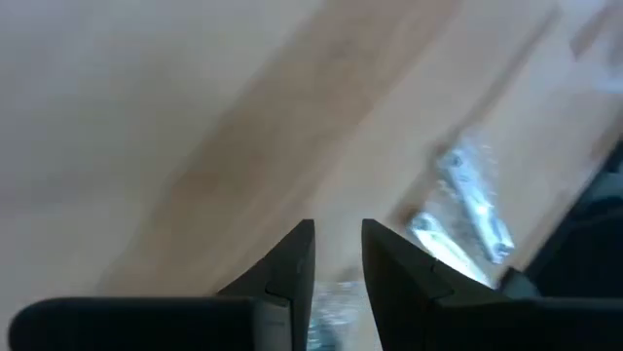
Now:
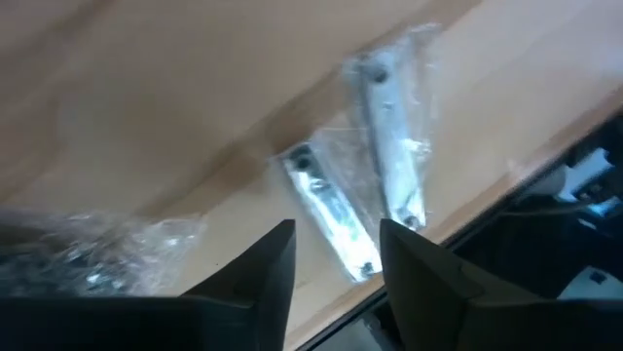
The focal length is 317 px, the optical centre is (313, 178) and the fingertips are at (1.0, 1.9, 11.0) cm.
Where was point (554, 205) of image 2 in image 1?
[620, 203]
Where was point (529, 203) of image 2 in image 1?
[596, 206]
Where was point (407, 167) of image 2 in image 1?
[486, 210]
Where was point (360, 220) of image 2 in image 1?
[465, 256]
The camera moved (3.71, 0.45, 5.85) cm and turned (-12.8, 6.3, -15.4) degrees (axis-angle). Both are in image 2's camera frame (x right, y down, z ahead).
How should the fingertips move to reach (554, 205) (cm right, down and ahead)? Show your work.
Match in image 1: (620, 203)
Lens distortion: small, but the parallax is too slight for a reliable depth
Depth ≈ 21.0 cm
Right of the camera ≈ 16.2 cm
Down from the camera ≈ 1.8 cm
From the fingertips = (right, down, depth) - fingertips = (16.2, 1.8, 21.0) - (1.0, 1.9, 11.0) = (15.2, -0.1, 10.0) cm
If I closed now, would that point be between the fingertips? no
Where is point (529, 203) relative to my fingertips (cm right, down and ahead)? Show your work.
Match in image 1: (596, 206)
Lens distortion: small
With the camera's turn undone = (596, 206) rotated by (12.8, -6.3, 15.4) degrees = (528, 199)
Parallax in y = 199 - 203 = -4 px, too small to triangulate
Depth ≈ 21.4 cm
Right of the camera ≈ 14.8 cm
Down from the camera ≈ 1.7 cm
From the fingertips = (right, down, depth) - fingertips = (14.8, 1.7, 21.4) - (1.0, 1.9, 11.0) = (13.8, -0.2, 10.4) cm
If I closed now, would that point be between the fingertips? no
